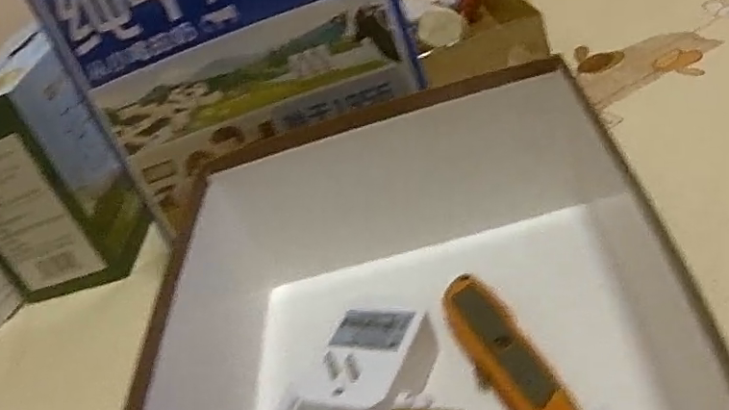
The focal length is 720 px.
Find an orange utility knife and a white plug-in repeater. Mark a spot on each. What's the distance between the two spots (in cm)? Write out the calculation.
Orange utility knife: pixel (508, 362), depth ≈ 38.1 cm
White plug-in repeater: pixel (370, 357), depth ≈ 39.8 cm
Offset in the image plane ≈ 7.4 cm
Depth offset = 39.8 - 38.1 = 1.7 cm
Straight-line distance = √(offset in the image plane² + depth offset²) = √(7.4² + 1.7²) = 7.6 cm
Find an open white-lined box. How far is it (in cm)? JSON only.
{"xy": [663, 231], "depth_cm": 27.8}
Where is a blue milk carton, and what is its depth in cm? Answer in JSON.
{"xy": [220, 20], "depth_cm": 43.6}
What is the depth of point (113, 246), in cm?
61.9
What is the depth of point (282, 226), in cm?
49.8
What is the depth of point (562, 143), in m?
0.447
